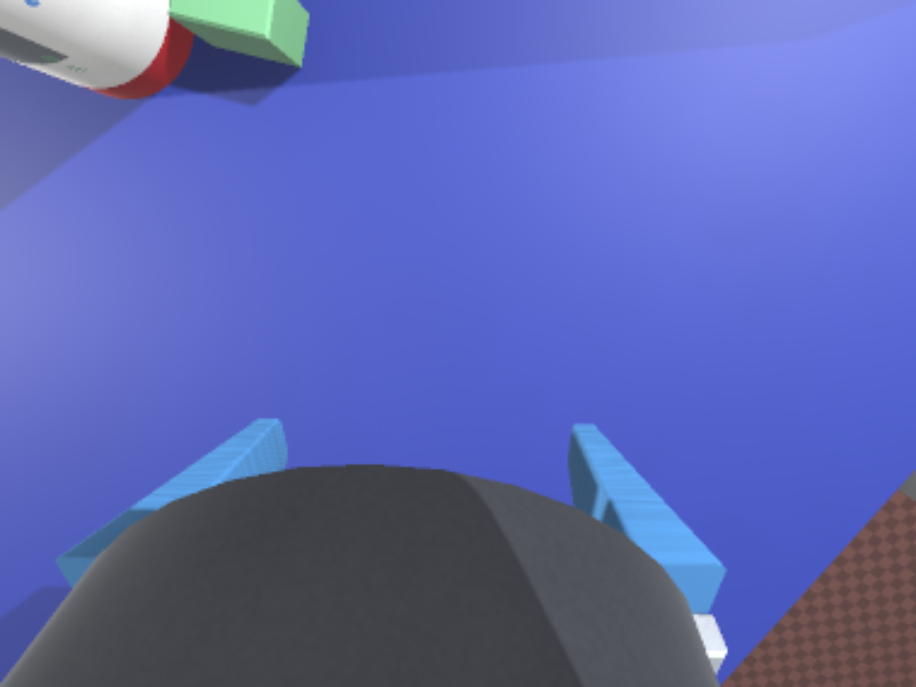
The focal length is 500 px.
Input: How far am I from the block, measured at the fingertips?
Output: 6.5in
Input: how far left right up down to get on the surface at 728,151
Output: 4.3in to the right; 1.7in up
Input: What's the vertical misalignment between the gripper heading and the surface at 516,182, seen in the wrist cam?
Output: 1.2in up
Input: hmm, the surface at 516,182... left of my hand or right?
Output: right
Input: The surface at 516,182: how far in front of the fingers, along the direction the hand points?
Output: 4.8in
